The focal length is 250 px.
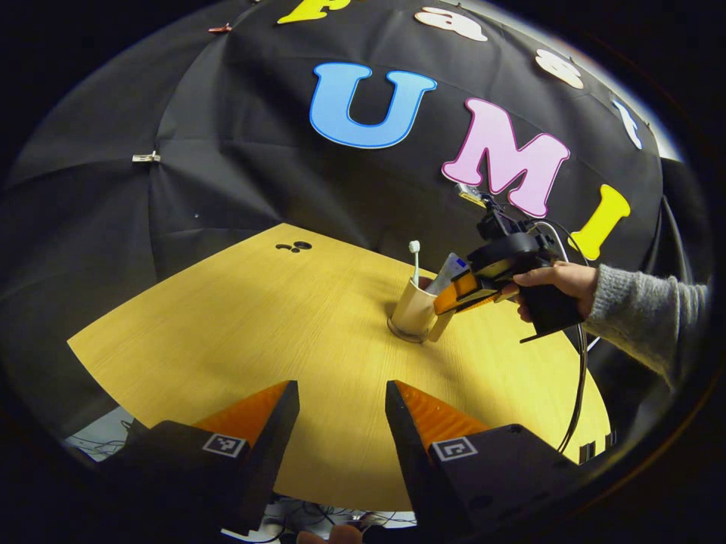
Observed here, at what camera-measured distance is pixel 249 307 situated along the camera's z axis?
1.231ft

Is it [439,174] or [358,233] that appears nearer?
[439,174]

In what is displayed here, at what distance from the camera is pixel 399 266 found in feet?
2.492

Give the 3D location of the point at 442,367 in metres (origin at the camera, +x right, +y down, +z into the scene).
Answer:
(0.142, 0.188, 0.377)

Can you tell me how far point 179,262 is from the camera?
61.9 cm

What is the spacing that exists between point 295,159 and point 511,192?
0.633m

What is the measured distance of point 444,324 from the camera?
383 millimetres

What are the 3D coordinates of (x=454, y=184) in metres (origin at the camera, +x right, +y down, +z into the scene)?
(0.257, -0.274, 0.599)

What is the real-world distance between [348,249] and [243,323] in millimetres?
478

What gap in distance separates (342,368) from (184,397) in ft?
0.721

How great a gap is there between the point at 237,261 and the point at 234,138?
1.458 ft

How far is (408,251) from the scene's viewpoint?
77.4cm

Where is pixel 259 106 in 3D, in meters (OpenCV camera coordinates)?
(-0.291, -0.553, 0.499)

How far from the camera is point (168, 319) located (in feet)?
0.895

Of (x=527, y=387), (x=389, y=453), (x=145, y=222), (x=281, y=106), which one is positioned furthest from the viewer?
(x=281, y=106)

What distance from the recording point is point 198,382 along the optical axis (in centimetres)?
21.2

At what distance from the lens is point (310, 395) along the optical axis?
0.259m

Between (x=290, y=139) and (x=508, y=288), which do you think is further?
(x=290, y=139)

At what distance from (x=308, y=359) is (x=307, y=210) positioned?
0.571m

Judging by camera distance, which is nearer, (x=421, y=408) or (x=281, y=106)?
(x=421, y=408)

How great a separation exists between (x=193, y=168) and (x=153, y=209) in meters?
0.185

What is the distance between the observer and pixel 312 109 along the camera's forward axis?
50.6 centimetres

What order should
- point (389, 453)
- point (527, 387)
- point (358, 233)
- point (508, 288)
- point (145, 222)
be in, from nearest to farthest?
point (389, 453) < point (508, 288) < point (527, 387) < point (145, 222) < point (358, 233)
